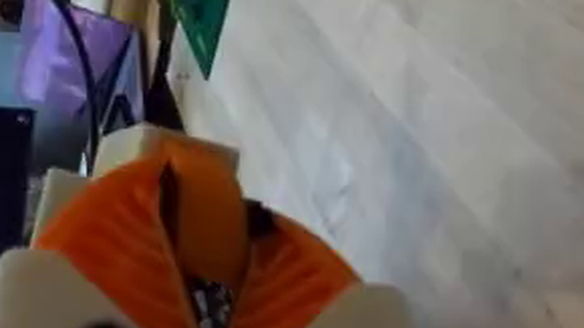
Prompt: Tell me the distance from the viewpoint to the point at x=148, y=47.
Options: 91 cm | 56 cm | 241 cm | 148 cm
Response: 148 cm

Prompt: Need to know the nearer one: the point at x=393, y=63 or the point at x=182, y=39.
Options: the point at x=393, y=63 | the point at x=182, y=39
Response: the point at x=393, y=63

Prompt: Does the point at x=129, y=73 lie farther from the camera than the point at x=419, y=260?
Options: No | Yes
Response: Yes

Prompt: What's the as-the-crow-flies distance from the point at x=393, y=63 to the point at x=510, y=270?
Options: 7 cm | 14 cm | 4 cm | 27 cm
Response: 14 cm

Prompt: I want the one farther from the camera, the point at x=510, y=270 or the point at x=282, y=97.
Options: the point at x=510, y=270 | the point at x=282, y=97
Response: the point at x=282, y=97

